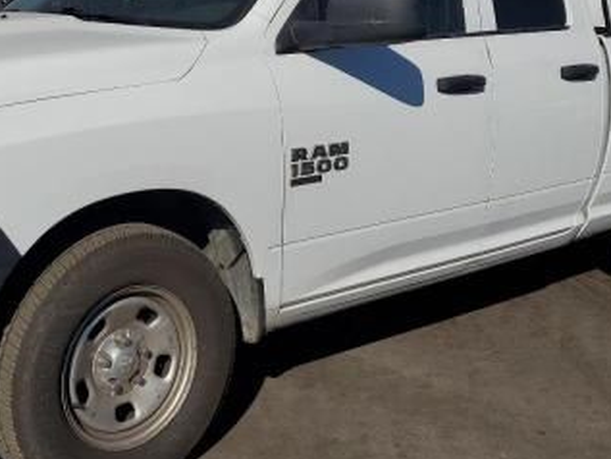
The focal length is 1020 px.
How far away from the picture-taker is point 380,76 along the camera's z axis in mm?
3704

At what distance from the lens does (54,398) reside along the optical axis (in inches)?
115

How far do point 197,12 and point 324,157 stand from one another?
704 millimetres

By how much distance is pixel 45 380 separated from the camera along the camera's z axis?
9.48 feet

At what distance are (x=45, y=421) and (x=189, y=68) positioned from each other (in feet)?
3.84

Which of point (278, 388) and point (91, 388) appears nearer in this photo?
point (91, 388)

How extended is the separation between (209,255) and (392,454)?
3.13ft

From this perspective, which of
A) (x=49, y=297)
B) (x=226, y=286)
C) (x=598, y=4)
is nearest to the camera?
(x=49, y=297)

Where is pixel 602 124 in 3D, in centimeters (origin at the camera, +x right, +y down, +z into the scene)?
(136, -49, 481)

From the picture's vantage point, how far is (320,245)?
11.8 feet

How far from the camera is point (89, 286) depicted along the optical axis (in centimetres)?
292

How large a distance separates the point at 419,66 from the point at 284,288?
102 centimetres

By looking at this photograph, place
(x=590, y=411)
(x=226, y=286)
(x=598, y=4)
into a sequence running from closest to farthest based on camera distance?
(x=226, y=286) → (x=590, y=411) → (x=598, y=4)

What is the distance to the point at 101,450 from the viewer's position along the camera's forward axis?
3.10 metres

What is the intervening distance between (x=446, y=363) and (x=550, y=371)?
44 centimetres

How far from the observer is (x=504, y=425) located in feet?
13.0

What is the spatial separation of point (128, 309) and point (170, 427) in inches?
17.4

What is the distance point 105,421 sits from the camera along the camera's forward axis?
3.16 meters

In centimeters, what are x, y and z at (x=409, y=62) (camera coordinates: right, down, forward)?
(39, -62, 383)

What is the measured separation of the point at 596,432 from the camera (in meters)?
3.93

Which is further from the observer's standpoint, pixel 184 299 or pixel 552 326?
pixel 552 326

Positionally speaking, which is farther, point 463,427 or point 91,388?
point 463,427

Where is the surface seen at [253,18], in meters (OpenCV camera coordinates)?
(-0.18, -0.72, 3.43)
